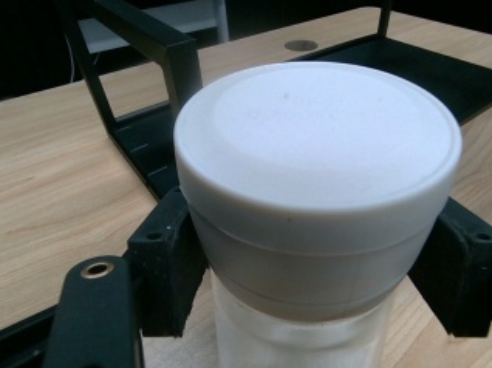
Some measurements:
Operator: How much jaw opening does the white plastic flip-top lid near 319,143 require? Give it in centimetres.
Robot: 4.4 cm.
